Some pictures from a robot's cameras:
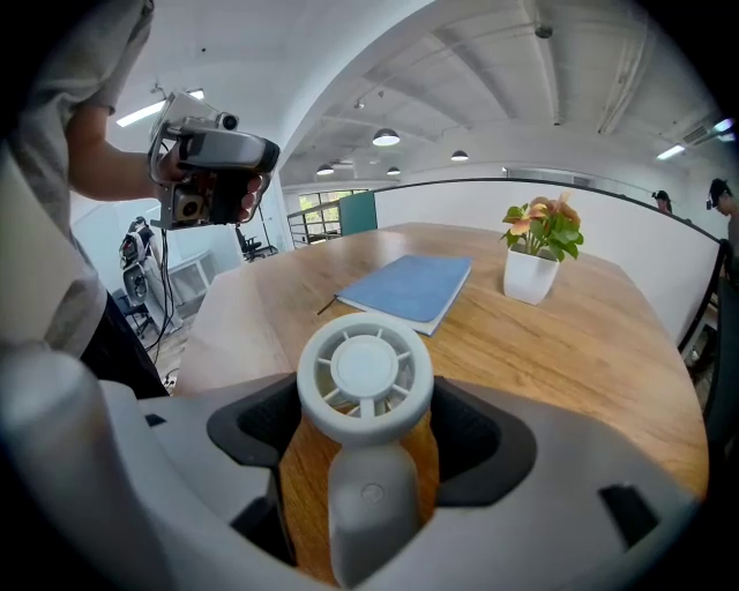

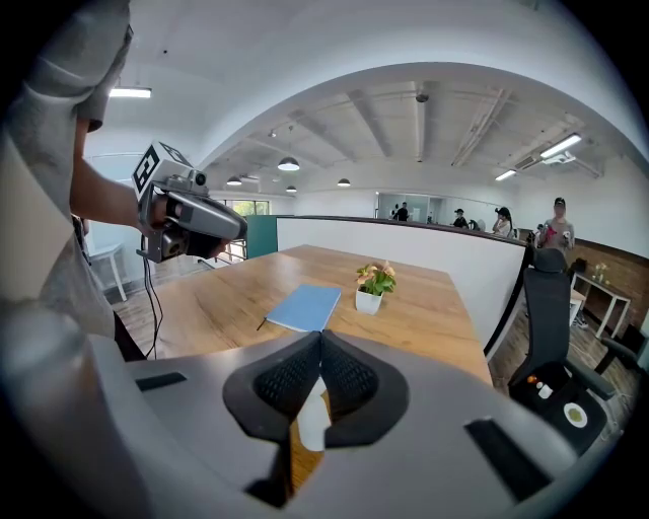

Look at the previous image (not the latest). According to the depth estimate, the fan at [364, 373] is 3.5 in from the camera.
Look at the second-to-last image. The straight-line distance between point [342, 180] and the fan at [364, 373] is 245.6 in.
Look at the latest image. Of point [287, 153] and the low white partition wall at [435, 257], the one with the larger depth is point [287, 153].
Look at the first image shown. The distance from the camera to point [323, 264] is 16.5 in.
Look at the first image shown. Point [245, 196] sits 5.3 in from the camera.
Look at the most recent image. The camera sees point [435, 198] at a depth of 193.5 in.
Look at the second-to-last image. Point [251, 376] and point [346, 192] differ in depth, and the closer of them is point [251, 376].
